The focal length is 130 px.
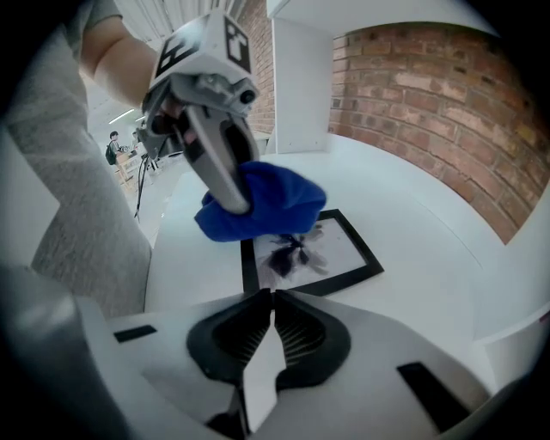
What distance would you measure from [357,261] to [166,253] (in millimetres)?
274

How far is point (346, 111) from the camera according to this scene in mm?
399

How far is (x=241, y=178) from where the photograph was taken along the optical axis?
10.8 cm

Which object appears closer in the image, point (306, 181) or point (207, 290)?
point (306, 181)

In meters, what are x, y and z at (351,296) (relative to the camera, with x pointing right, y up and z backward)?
(0.087, -0.082, -0.122)

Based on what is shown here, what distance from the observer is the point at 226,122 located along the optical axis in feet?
0.323

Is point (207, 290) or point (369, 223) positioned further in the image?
point (369, 223)

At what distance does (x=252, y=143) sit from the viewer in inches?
5.26

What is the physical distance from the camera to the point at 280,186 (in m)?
0.096

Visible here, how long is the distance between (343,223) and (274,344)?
191 mm

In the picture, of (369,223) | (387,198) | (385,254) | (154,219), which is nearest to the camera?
(385,254)

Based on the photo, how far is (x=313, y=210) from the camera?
108 mm

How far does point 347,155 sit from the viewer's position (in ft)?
1.370

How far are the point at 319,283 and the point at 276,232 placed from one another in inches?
3.01

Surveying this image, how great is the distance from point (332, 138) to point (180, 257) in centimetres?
62.2

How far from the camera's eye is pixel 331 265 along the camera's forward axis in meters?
0.147

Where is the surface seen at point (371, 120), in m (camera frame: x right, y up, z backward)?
(0.354, 0.379, -0.331)
